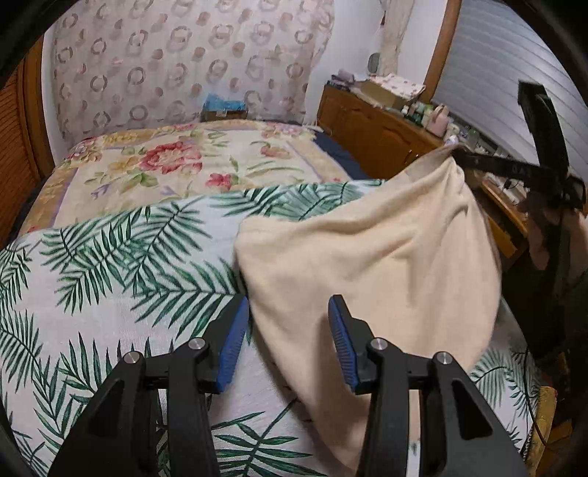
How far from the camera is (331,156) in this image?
1038 mm

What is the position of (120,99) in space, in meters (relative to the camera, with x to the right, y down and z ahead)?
(-1.255, -1.109, 1.080)

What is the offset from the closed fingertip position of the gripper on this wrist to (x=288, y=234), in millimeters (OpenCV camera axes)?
(1, -44, 31)

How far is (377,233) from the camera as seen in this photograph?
0.546 ft

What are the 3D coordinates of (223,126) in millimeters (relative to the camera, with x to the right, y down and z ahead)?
(-340, -640, 1044)

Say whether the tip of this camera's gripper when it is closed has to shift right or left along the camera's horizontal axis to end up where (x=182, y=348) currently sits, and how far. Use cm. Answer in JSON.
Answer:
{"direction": "left", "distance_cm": 3.9}

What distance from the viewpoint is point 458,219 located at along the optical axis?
17.4cm

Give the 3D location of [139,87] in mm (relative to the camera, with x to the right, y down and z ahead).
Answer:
(-1093, -1186, 1091)

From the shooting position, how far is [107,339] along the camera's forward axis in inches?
4.24

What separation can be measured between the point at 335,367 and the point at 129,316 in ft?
0.451

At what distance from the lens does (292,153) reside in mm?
966

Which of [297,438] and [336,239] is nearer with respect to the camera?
[297,438]

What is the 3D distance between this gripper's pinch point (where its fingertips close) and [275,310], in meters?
0.010

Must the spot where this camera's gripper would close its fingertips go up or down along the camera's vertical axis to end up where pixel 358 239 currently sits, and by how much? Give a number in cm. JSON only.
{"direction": "up", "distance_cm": 4.1}

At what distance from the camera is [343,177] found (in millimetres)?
913

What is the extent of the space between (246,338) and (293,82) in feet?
6.575

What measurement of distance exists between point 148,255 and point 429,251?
8.89 inches

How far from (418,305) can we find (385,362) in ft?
0.309

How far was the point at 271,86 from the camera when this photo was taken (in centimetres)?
151.5

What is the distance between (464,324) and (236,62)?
1.944 m

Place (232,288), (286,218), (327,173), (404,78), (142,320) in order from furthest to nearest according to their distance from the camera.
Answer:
(404,78) > (327,173) > (286,218) > (232,288) > (142,320)

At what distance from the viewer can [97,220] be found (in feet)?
0.543

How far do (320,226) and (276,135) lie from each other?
3.527 ft

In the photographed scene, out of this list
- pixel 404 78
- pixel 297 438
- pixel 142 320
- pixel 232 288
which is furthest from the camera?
pixel 404 78

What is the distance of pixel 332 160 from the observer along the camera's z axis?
1.007 m

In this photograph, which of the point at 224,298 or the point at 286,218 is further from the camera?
the point at 286,218

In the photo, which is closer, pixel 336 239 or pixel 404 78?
pixel 336 239
